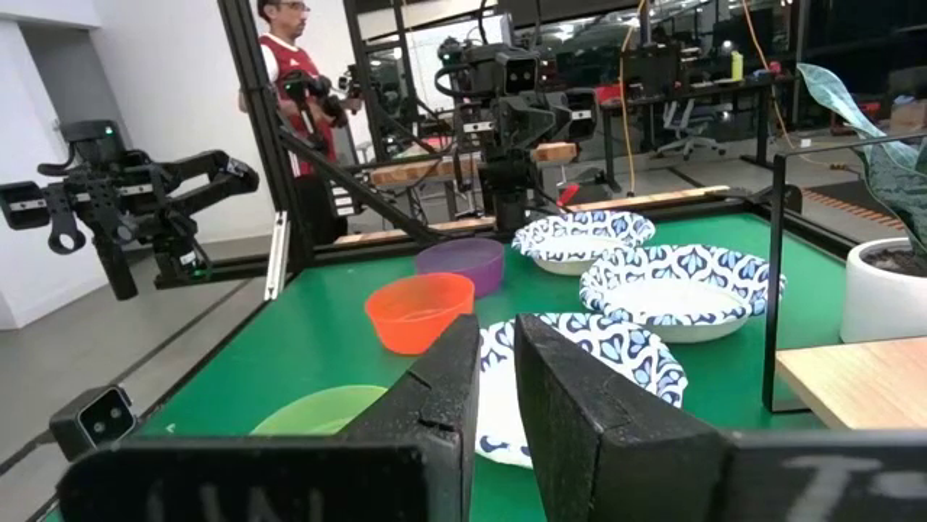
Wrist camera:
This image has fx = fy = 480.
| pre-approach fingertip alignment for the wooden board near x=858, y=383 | 212 millimetres right, 98 millimetres down. |
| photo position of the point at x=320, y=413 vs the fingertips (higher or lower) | Lower. |
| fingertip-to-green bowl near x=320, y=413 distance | 322 millimetres. |
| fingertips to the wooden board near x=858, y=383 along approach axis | 128 millimetres. |
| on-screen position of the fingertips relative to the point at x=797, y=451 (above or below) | Above. |
